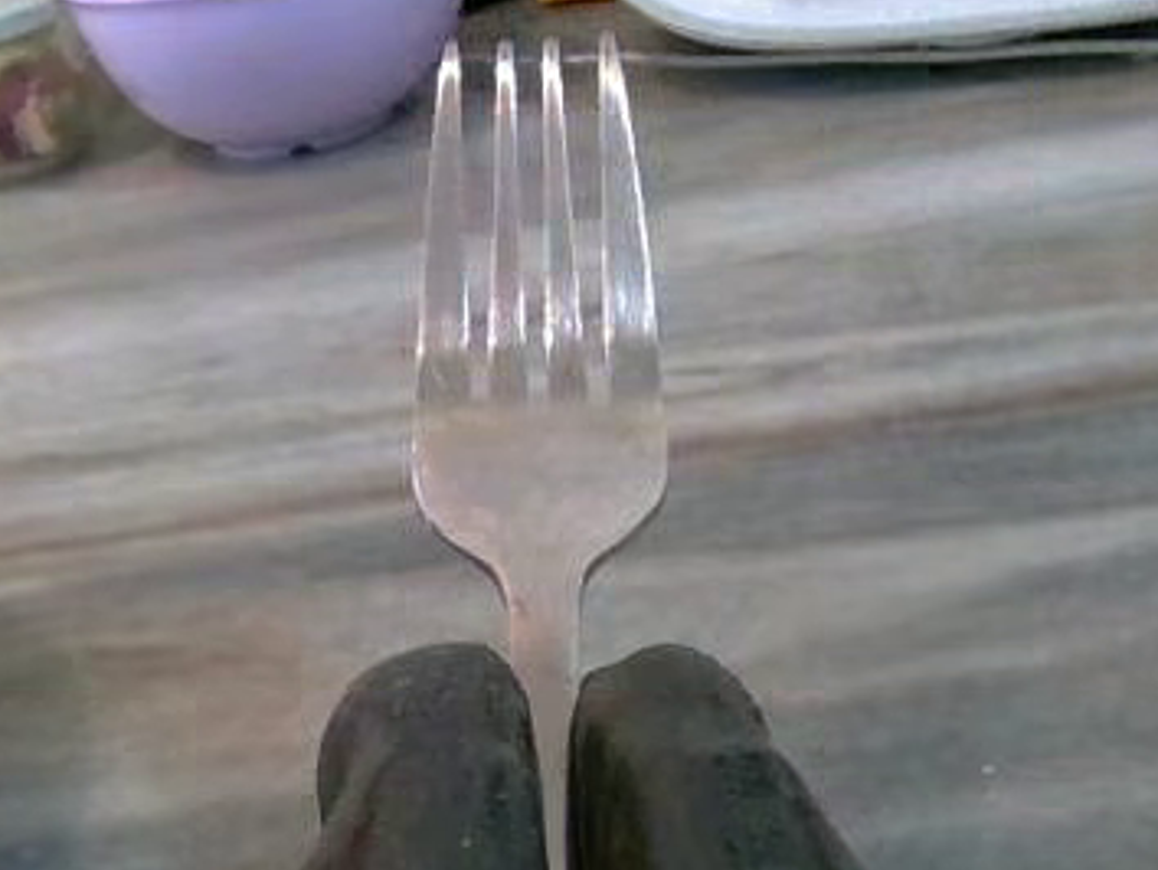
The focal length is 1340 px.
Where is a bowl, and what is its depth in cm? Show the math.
Location: (286, 63)
Edges: (123, 90), (455, 13)
Span in the image = √((455 - 123)² + (90 - 13)²) = 341 px
Physical span ≈ 11.2 cm
Distance from the camera = focal length · physical span / span in the image = 1340 · 11.2 / 341 = 44.0 cm
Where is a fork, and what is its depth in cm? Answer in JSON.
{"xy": [541, 423], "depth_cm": 12.7}
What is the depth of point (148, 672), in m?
0.23
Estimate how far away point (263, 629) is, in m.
0.23
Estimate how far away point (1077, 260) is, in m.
0.29
